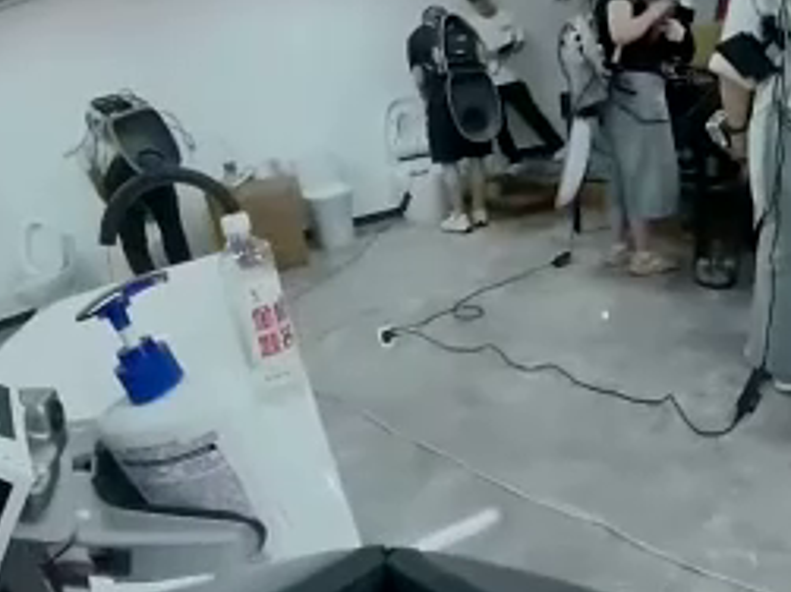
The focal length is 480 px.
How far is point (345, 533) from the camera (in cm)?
38.1
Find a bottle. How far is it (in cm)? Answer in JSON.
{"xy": [266, 335], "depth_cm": 53.1}
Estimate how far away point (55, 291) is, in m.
3.06
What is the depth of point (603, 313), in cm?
185.0
